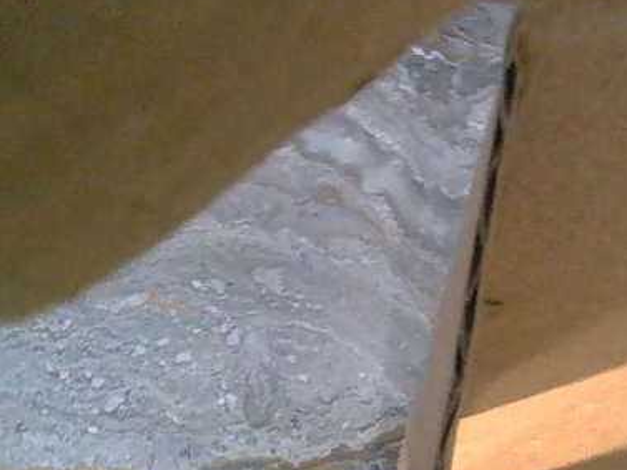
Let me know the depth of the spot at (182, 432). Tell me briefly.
I'd estimate 0.192 metres.
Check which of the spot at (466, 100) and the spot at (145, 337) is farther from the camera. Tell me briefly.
Farther: the spot at (466, 100)
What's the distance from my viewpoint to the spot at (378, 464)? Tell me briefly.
0.190 metres or so.
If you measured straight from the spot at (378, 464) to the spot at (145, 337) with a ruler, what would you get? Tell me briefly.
Just about 0.079 metres.
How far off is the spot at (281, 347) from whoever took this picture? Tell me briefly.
About 0.201 metres.
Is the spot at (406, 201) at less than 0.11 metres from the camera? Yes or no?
No.
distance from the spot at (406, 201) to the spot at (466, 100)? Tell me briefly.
approx 0.047 metres
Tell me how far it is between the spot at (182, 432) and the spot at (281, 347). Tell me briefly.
Best guess: 0.037 metres.
